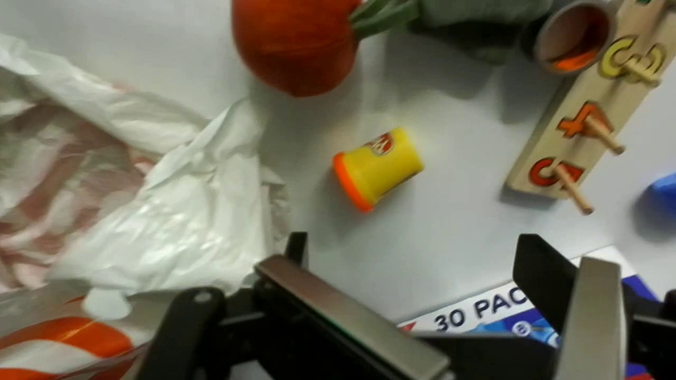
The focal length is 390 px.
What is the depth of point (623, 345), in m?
0.08
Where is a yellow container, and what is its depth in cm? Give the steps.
Location: (372, 168)
Opposite edges: (343, 188), (414, 149)
Size in pixels = sqrt((414 - 343)**2 + (188 - 149)**2) = 81 px
True size ~ 5.7 cm
Depth = focal length * true size / size in pixels = 390 * 5.7 / 81 = 27.4 cm
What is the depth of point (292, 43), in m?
0.20
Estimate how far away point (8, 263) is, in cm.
38.4
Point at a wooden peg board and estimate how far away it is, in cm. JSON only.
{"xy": [606, 91], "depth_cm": 26.8}
